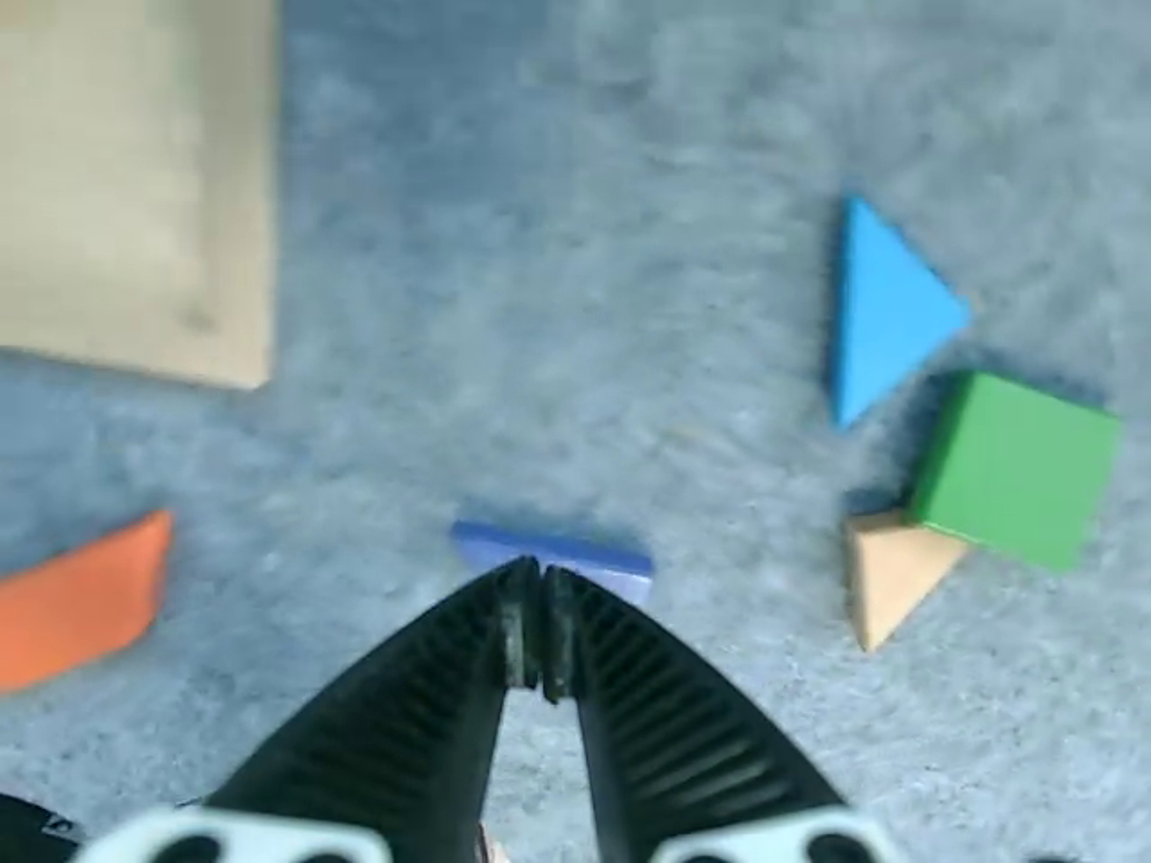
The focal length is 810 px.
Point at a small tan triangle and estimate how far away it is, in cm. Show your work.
Pixel: (892, 567)
Edges: (845, 529), (920, 600)
Apparent span = √((920 - 845)² + (600 - 529)²) = 103 px
Physical span ≈ 2.4 cm
Distance from the camera = focal length × physical span / apparent span = 810 × 2.4 / 103 = 18.9 cm
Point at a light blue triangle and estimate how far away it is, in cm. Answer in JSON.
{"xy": [880, 306], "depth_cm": 16.0}
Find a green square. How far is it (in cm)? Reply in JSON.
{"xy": [1015, 466], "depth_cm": 16.9}
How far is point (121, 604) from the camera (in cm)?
18.9
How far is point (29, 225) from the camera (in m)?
0.163
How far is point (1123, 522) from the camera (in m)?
0.188
